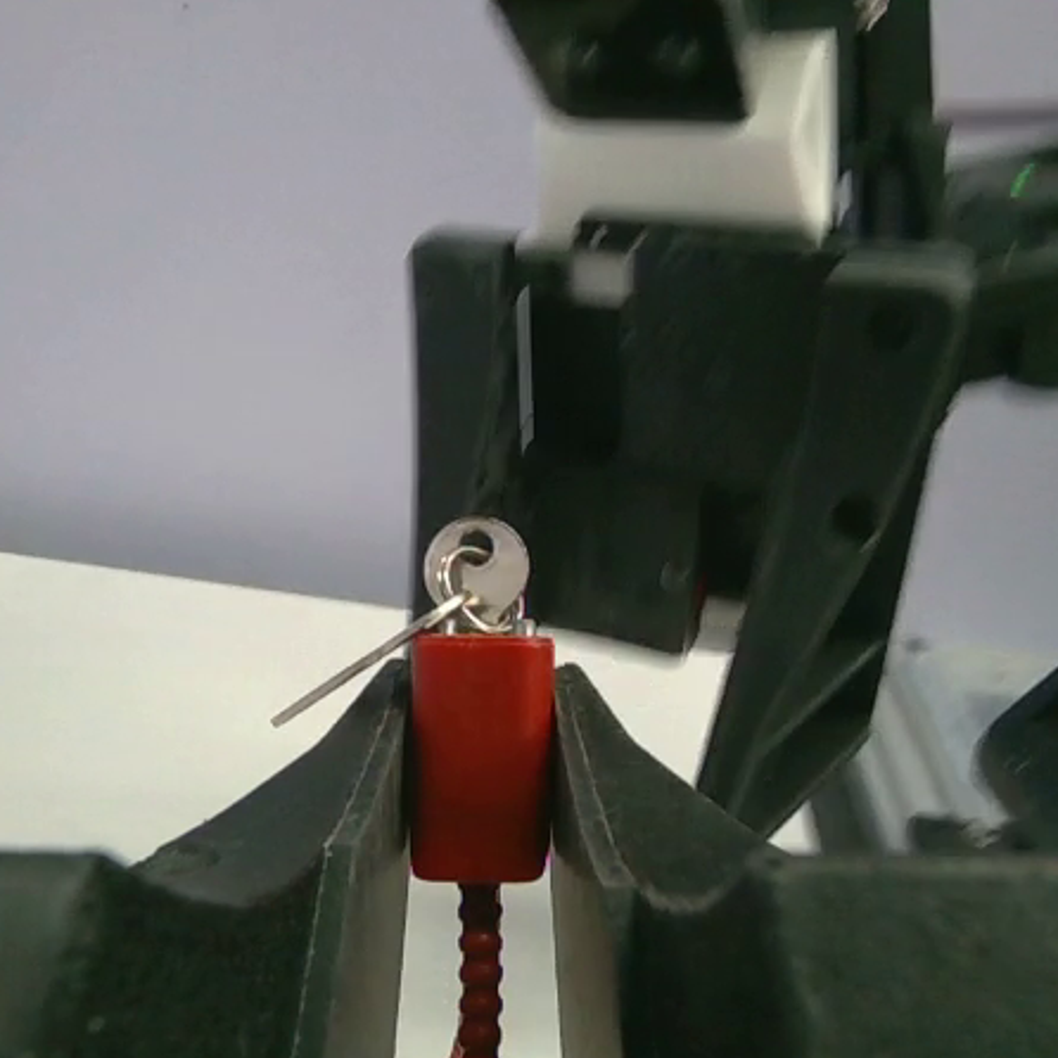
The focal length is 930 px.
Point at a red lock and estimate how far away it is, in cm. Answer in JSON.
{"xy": [485, 689], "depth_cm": 11.2}
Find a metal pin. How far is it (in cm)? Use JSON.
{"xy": [459, 601], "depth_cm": 12.2}
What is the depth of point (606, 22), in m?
0.152
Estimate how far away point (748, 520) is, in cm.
20.3
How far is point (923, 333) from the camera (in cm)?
14.7
